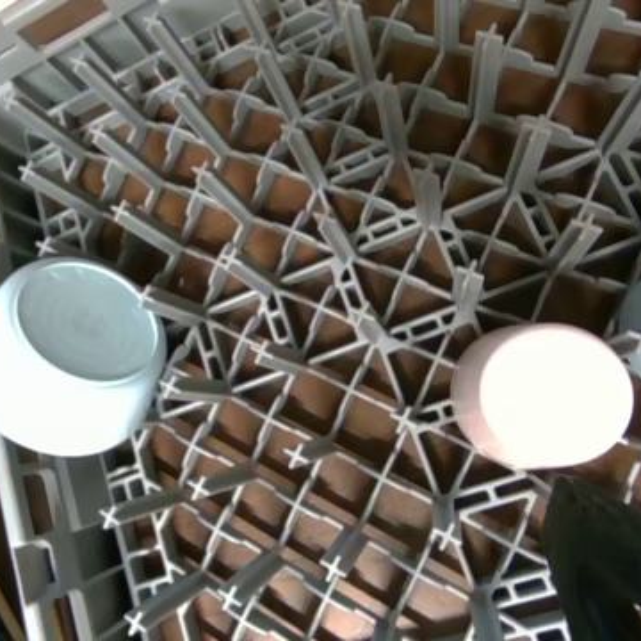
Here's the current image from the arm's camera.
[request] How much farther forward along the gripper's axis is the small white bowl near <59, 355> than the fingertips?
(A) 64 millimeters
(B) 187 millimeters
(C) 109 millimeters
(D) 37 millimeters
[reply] (B) 187 millimeters
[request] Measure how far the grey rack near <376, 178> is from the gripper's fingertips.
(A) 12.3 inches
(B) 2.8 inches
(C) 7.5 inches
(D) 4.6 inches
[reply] (A) 12.3 inches
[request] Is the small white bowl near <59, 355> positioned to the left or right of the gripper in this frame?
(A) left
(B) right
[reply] (A) left
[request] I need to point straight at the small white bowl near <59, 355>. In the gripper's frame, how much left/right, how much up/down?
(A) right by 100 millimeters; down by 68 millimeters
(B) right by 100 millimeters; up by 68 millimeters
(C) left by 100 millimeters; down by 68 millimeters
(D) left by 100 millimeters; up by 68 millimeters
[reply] (C) left by 100 millimeters; down by 68 millimeters
